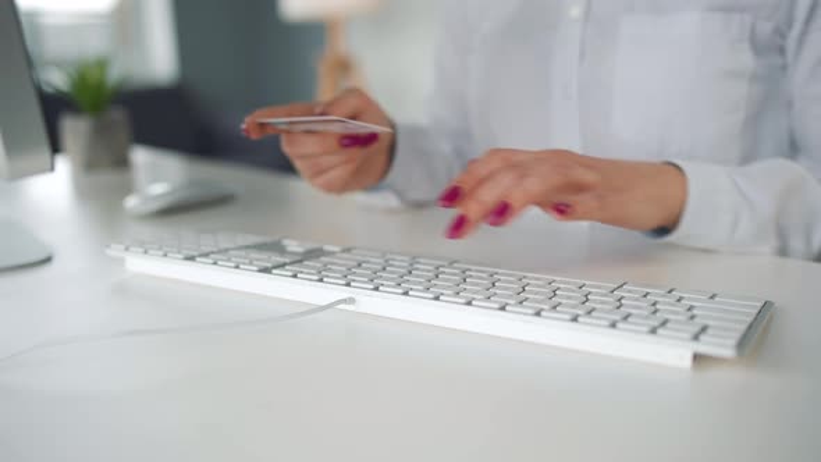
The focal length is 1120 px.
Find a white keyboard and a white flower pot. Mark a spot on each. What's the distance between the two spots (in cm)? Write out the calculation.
White keyboard: at (464, 294), depth: about 60.8 cm
White flower pot: at (96, 139), depth: about 115.8 cm
Offset across the image: about 37.7 cm
Depth offset = 115.8 - 60.8 = 55.0 cm
Straight-line distance = sqrt(offset across the image^2 + depth offset^2) = sqrt(37.7^2 + 55.0^2) = 66.7 cm
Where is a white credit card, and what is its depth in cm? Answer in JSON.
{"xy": [323, 124], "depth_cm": 75.7}
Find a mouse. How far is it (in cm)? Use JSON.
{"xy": [176, 196], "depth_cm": 90.6}
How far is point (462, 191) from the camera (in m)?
0.65
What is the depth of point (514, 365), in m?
0.56
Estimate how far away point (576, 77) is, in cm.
89.5
